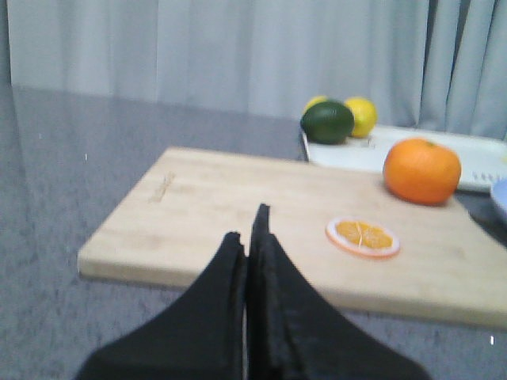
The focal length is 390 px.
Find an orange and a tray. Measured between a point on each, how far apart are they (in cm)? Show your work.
Orange: pixel (421, 168), depth ≈ 38.1 cm
Tray: pixel (483, 154), depth ≈ 66.8 cm
Offset in the image plane ≈ 22.9 cm
Depth offset = 66.8 - 38.1 = 28.7 cm
Straight-line distance = √(offset in the image plane² + depth offset²) = √(22.9² + 28.7²) = 36.7 cm
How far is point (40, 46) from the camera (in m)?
0.766
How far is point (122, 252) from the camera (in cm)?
26.5
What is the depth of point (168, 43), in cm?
75.2
